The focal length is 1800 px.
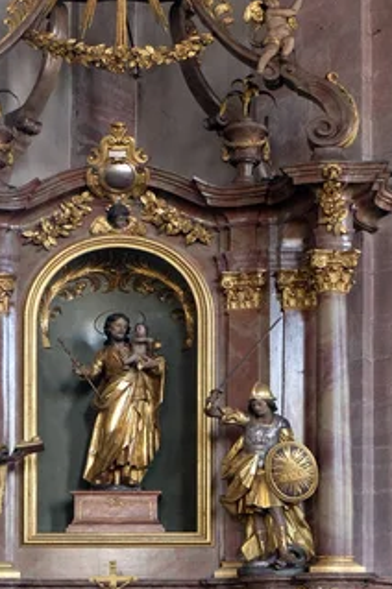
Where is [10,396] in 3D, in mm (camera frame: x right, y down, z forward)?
(-1349, 738, 13096)

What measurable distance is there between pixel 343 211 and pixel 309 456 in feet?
5.68

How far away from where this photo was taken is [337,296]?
41.9 ft

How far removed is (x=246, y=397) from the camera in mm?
13161

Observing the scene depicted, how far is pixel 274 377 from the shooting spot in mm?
13114

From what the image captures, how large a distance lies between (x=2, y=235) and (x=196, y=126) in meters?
2.77

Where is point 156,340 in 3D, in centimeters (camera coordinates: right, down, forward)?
(-30, 35, 1364)

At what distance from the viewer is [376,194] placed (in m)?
12.9

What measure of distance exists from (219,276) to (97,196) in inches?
42.4

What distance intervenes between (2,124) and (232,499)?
325cm

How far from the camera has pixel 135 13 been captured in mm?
16036

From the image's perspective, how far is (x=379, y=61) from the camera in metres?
14.0

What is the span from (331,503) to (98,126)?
4.62 m

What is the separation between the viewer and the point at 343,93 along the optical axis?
1290cm

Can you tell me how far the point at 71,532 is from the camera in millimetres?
12988

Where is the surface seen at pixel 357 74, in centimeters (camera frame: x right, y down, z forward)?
(126, -172, 1406)

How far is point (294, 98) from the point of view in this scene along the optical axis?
1466cm

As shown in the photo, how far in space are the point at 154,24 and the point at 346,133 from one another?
3.62 meters
